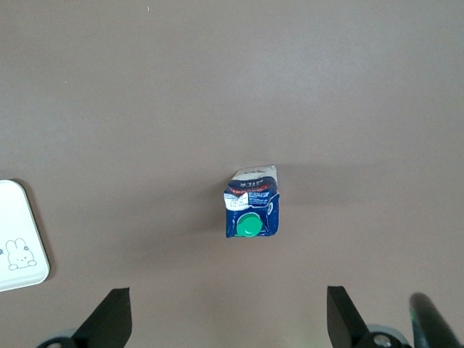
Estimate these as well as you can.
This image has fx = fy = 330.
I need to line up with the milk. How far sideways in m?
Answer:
right: 0.015 metres
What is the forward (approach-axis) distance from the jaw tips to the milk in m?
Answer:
0.276 metres
